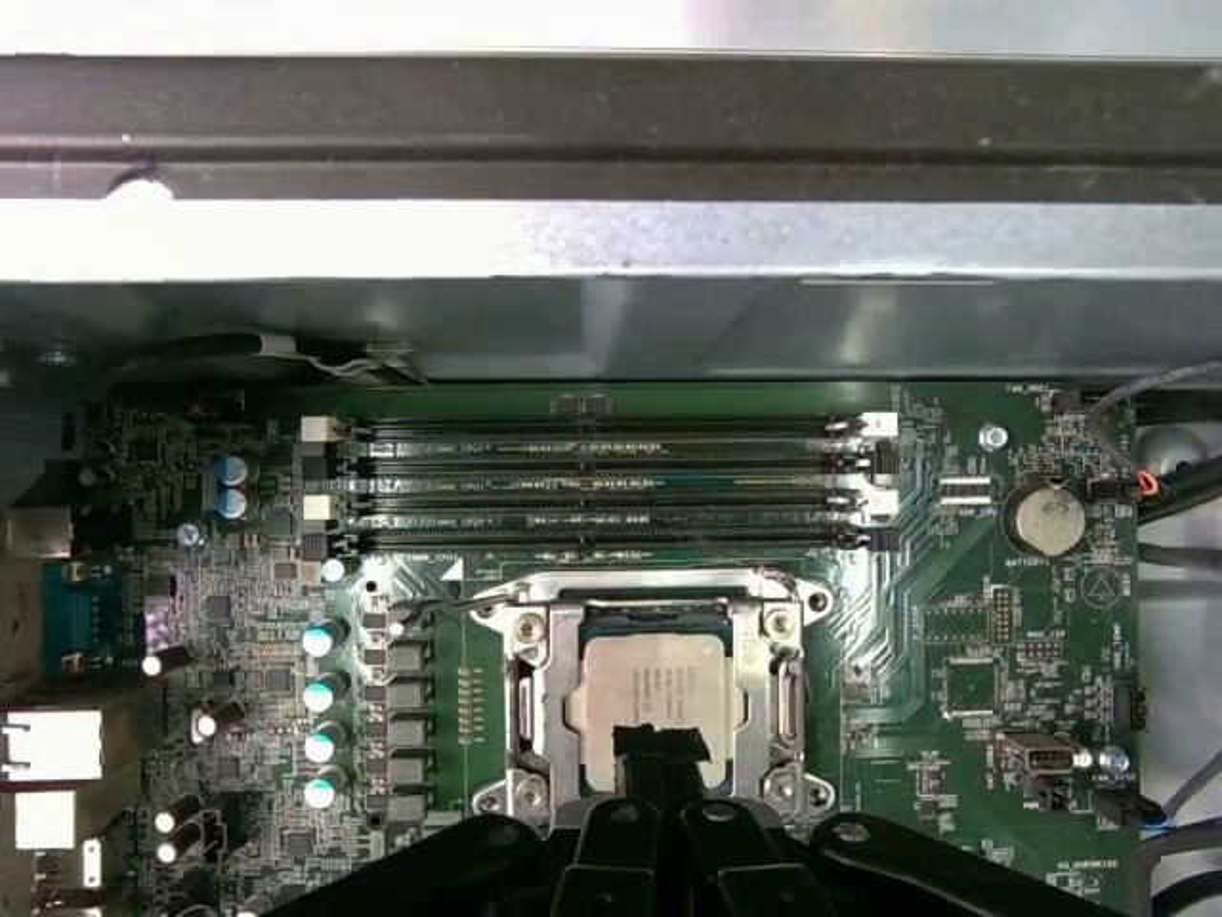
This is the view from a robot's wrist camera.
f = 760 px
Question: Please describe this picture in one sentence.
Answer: A black gripper reaches over a green circuit board inside a metal case, with a processor in its socket, a row of empty memory slots and a round battery in view.

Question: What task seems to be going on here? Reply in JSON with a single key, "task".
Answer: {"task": "working on the inside of a computer with a gripper, near the processor"}

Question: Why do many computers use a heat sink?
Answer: A heat sink draws heat away from hot parts so they don't overheat.

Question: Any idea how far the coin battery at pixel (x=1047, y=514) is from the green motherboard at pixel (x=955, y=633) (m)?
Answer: Around 0.042m

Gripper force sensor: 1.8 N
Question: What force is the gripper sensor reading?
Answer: 1.8 N

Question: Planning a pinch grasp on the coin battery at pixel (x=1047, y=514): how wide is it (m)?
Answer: Around 0.023m

